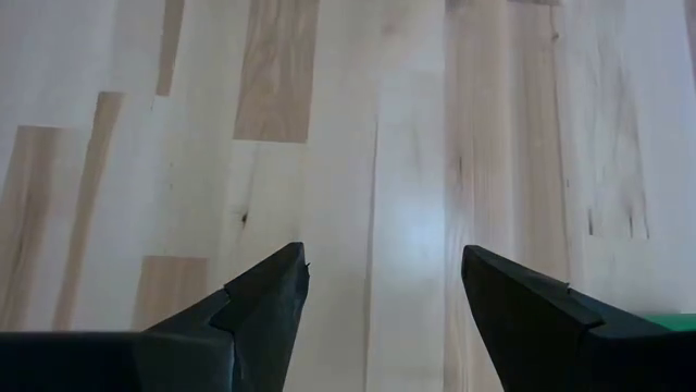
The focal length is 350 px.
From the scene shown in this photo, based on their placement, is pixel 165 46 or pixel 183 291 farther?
pixel 165 46

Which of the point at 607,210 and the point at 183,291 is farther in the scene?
the point at 607,210

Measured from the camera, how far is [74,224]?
0.669 ft

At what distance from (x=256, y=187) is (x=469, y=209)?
0.429 ft

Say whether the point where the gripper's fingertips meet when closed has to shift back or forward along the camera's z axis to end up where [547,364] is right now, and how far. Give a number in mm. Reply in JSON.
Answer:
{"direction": "back", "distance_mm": 44}

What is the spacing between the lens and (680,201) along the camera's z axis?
224mm

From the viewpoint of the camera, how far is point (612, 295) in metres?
0.211

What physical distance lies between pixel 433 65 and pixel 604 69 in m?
0.119

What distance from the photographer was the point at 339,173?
21.8cm

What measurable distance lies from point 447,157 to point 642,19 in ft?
0.591

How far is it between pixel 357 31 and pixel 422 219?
133mm

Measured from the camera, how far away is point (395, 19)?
240mm

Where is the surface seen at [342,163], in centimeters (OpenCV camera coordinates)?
(-0.7, -2.1, 21.9)

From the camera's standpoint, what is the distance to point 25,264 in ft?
0.651

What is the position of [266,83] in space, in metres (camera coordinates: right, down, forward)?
(-0.056, -0.074, 0.227)

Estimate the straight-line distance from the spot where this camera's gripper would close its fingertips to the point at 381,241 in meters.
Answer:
0.102

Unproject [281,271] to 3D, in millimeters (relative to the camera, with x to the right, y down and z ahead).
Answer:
(-17, 18, 85)

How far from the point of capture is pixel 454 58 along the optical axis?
0.237 metres

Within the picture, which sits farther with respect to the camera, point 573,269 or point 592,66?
point 592,66

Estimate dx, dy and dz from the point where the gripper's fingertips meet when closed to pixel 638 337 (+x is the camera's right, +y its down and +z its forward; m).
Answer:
(0.027, 0.000, -0.063)

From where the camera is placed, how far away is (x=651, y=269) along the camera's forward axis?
21.5 centimetres

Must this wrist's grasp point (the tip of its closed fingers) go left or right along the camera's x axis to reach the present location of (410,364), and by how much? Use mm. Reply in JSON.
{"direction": "right", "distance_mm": 21}

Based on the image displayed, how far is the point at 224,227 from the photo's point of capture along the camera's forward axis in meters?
0.208

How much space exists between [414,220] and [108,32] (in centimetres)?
23.3

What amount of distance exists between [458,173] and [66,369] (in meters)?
0.211
